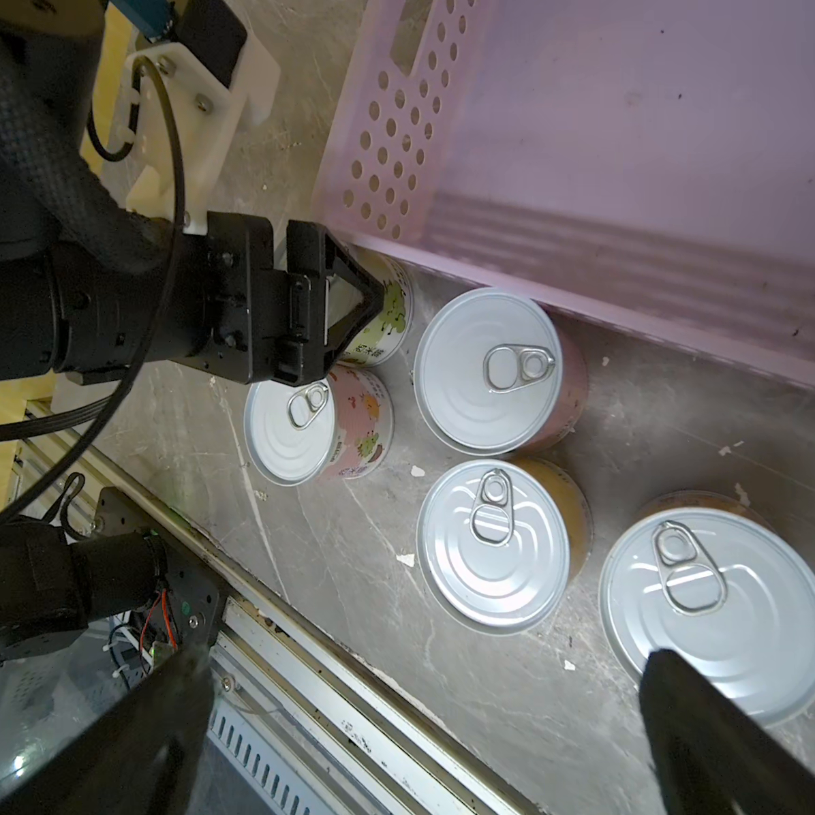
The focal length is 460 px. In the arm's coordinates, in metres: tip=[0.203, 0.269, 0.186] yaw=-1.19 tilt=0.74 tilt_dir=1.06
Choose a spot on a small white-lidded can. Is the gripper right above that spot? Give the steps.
Small white-lidded can: pixel (501, 386)
Going straight down, the gripper lands at: (557, 559)
Offset right in the picture ≈ -0.025 m
Offset up in the picture ≈ 0.072 m
Picture right, in the arm's axes = (cos(yaw), sin(yaw)) = (cos(-1.19), sin(-1.19)) = (0.372, -0.928)
Picture up, in the arm's axes = (-sin(yaw), cos(yaw)) = (0.928, 0.372)
Move = offset right * picture right + offset up * picture up = -0.025 * (0.372, -0.928) + 0.072 * (0.928, 0.372) = (0.058, 0.050) m
Target = tip + move = (0.203, 0.269) + (0.058, 0.050) = (0.261, 0.319) m
Distance to move = sqrt(0.058^2 + 0.050^2) = 0.077 m
Lined up (within 0.02 m)? 0.077 >= 0.02, so no
